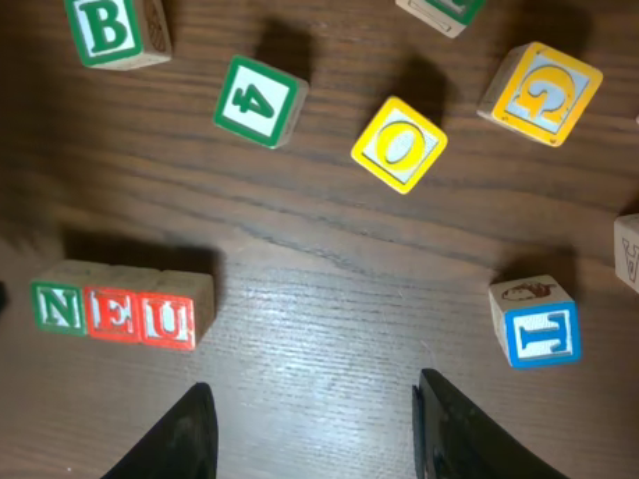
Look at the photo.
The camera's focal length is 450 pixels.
**Question:** Could you tell me whether the yellow block at <401, 144> would fit into a gap 1 centimetre wide? Return a boolean.
**Answer:** false

**Question:** Depth estimate for the yellow block at <401, 144>, please. (in centimeters) Just the number.
**Answer:** 18.4

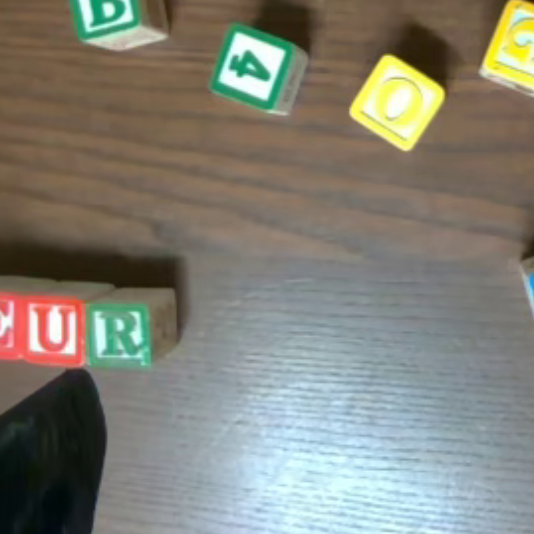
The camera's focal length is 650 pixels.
**Question:** Depth estimate for the yellow cube at <396, 104>, please. (in centimeters) Just the number.
**Answer:** 26.0

